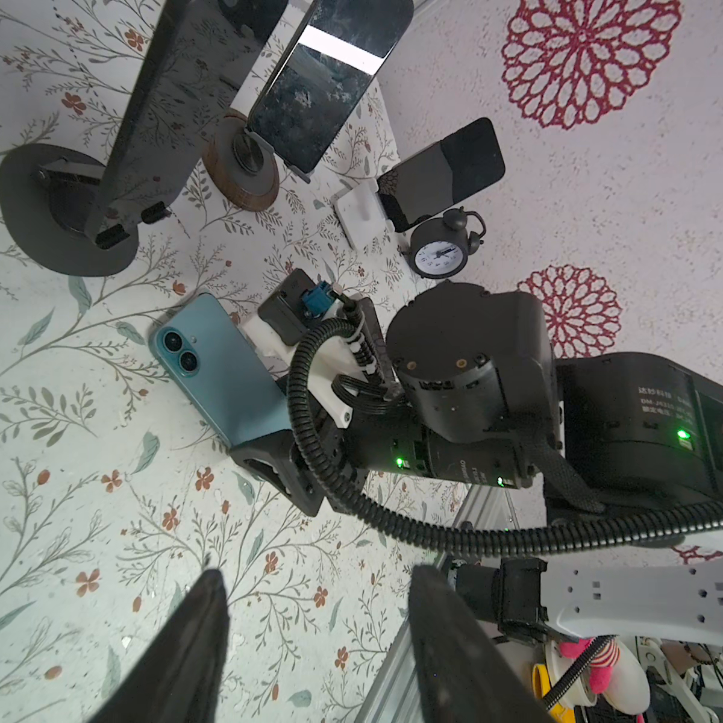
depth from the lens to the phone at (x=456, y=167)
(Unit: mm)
490 millimeters
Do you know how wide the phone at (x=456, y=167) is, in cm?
7 centimeters
